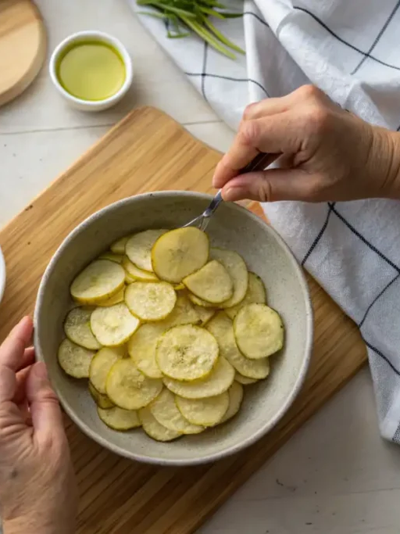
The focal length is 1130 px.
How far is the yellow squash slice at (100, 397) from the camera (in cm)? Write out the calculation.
Endpoints: (88, 382), (110, 408)
Actual size ≈ 2.6 cm
Apparent size = √((110 - 88)² + (408 - 382)²) = 34 px
Distance from the camera = focal length · actual size / apparent size = 1130 · 2.6 / 34 = 86.4 cm
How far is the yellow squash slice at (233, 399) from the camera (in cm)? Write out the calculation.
Endpoints: (235, 381), (223, 422)
Actual size ≈ 3.2 cm
Apparent size = √((235 - 223)² + (422 - 381)²) = 43 px
Distance from the camera = focal length · actual size / apparent size = 1130 · 3.2 / 43 = 84.1 cm
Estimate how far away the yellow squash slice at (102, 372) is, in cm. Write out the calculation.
Endpoints: (119, 347), (98, 392)
Actual size ≈ 3.7 cm
Apparent size = √((119 - 98)² + (392 - 347)²) = 50 px
Distance from the camera = focal length · actual size / apparent size = 1130 · 3.7 / 50 = 83.6 cm
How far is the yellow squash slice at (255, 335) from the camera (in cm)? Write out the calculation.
Endpoints: (258, 303), (258, 359)
Actual size ≈ 4.2 cm
Apparent size = 359 - 303 = 56 px
Distance from the camera = focal length · actual size / apparent size = 1130 · 4.2 / 56 = 84.8 cm
